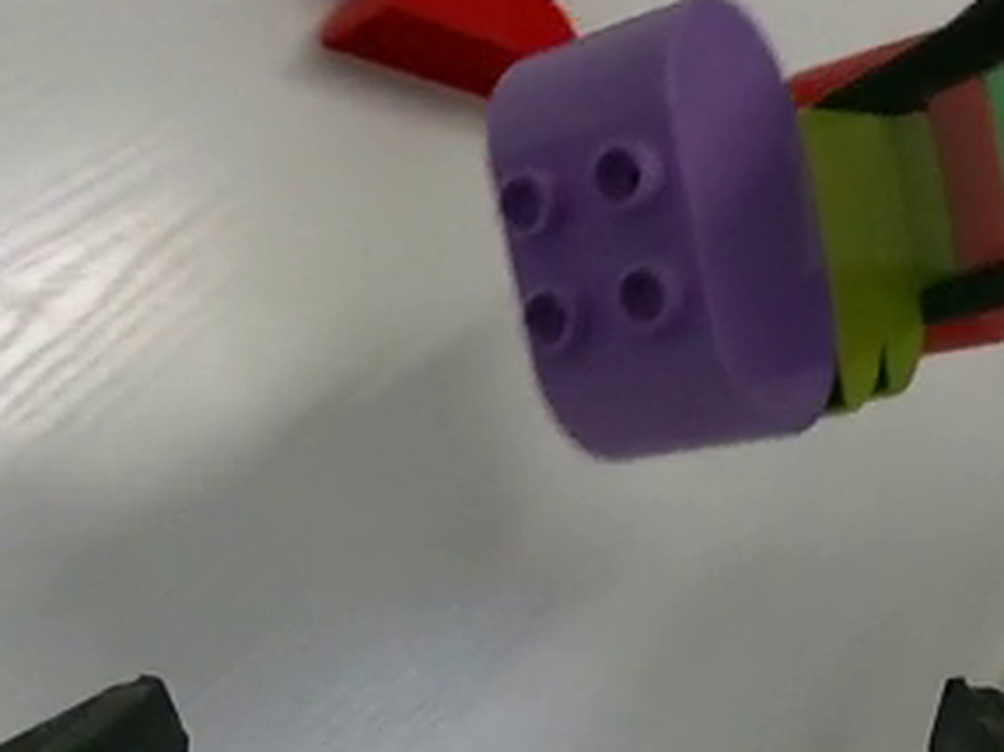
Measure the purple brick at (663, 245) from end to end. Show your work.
True size ≈ 5.7 cm
Endpoints: (620, 27), (704, 446)
Size in pixels = √((704 − 620)² + (446 − 27)²) = 427 px
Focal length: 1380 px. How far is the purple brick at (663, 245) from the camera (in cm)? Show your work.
Depth = focal length × true size / size in pixels = 1380 × 5.7 / 427 = 18.4 cm
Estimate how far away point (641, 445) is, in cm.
19.6
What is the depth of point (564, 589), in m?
0.370
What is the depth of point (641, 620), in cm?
38.8
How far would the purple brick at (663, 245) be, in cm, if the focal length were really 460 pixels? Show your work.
Depth = focal length × true size / size in pixels = 460 × 5.7 / 427 = 6.1 cm
